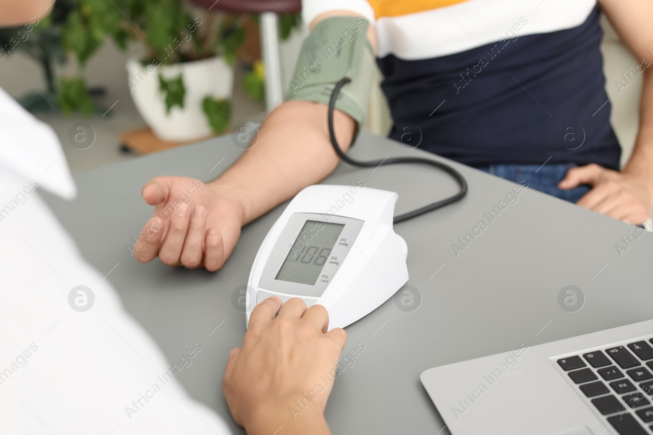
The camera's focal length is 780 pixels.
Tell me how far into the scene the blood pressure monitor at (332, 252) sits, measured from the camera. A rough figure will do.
about 73 centimetres
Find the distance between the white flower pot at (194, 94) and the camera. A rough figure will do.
about 221 centimetres
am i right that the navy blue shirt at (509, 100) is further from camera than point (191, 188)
yes
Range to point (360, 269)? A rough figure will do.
about 72 centimetres
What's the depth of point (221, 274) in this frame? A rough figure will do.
about 79 centimetres
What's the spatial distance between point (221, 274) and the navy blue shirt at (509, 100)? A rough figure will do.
about 51 centimetres
